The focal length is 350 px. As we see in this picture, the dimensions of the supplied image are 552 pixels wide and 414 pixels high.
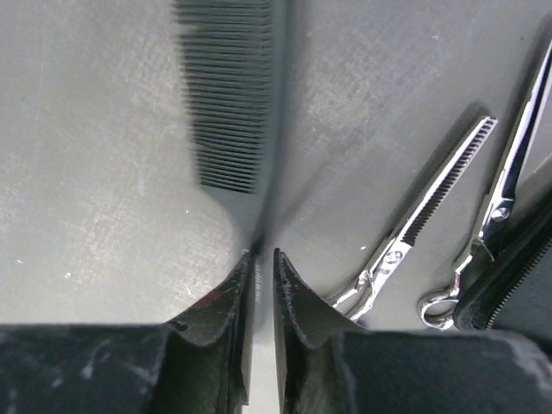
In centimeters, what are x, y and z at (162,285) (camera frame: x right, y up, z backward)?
(-5.7, -3.9, -17.3)

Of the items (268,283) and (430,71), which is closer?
(430,71)

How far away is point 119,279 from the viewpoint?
0.556 feet

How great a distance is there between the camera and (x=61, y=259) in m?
0.161

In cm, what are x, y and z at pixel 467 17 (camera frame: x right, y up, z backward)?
(6.1, 6.0, -11.0)

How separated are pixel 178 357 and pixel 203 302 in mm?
57

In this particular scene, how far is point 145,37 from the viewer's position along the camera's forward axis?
109mm

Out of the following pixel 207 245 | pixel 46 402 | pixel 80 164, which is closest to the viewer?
pixel 46 402

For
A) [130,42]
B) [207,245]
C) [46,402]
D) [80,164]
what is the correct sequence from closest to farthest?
[46,402] → [130,42] → [80,164] → [207,245]

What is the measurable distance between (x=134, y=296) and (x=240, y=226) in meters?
0.072

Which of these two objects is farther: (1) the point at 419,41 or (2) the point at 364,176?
(2) the point at 364,176

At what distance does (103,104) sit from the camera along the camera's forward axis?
12.0cm

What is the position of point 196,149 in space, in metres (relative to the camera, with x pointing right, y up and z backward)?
(-0.030, 0.022, -0.132)

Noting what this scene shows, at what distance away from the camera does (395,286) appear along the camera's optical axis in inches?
7.09

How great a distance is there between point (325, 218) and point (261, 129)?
50 mm

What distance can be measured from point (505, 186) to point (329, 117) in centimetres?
7.9

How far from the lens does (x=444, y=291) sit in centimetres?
18.1

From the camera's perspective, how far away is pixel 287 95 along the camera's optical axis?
0.400 ft

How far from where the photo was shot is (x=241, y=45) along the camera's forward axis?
11.2 cm

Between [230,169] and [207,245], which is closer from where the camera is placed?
[230,169]

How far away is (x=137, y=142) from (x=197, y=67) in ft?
0.121

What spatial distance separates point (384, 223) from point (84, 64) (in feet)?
0.431

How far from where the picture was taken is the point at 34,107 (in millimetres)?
119
